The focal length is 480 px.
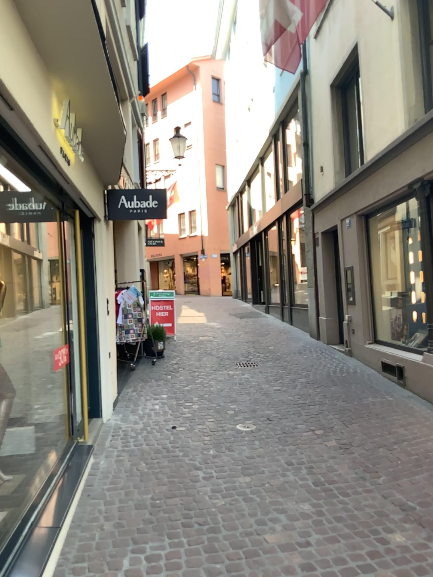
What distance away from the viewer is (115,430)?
16.1 feet

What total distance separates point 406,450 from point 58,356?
315 centimetres

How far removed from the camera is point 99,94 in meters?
3.31

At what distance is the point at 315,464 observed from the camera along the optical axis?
4.10 m

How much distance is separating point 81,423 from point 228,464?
140 cm

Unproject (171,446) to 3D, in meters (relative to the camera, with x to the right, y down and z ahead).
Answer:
(-0.43, 1.49, 4.49)

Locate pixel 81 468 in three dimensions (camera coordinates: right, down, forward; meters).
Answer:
(-1.12, 1.49, 3.93)

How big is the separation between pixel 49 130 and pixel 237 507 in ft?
9.11

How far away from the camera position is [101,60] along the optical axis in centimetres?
293

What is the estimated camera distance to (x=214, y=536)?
3.00m

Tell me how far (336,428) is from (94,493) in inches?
101

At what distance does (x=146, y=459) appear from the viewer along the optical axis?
4.18m

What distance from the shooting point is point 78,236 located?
15.2 ft

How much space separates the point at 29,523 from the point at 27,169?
224 centimetres

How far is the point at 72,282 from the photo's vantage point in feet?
14.7

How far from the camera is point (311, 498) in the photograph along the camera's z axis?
3498 mm

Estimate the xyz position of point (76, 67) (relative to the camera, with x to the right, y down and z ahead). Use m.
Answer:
(-0.84, -1.31, 2.88)
